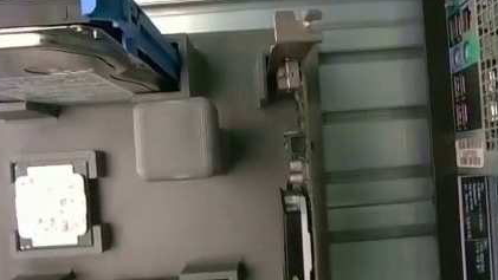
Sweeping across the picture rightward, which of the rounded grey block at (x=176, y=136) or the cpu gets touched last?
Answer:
the rounded grey block
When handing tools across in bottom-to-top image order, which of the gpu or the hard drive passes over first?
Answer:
the gpu
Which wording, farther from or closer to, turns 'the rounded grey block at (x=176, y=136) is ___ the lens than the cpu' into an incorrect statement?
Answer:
farther from
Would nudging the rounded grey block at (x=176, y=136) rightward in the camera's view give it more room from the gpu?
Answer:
no
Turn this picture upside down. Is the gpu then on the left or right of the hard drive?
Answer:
left
